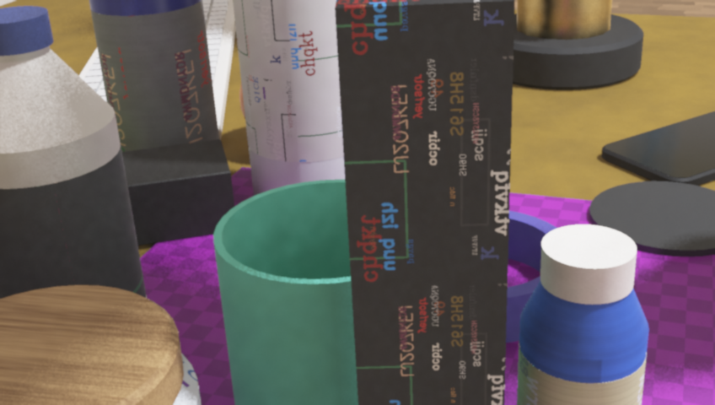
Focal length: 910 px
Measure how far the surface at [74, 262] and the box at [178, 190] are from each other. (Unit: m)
0.128 m

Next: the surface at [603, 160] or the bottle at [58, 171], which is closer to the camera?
the bottle at [58, 171]

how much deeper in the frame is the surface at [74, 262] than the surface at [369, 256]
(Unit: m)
0.137 m

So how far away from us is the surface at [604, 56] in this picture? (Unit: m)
0.723 m

